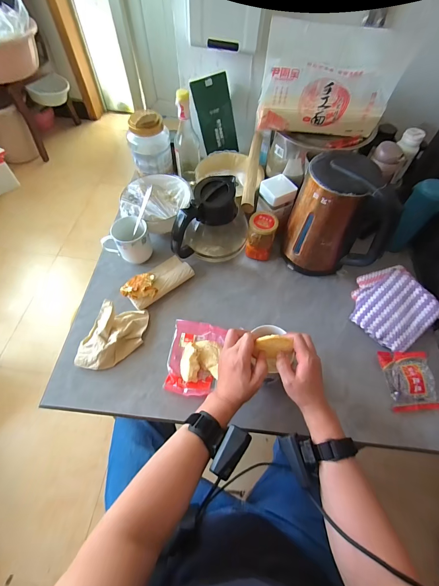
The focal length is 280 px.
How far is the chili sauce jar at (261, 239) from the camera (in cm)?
65.6
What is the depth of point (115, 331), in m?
0.544
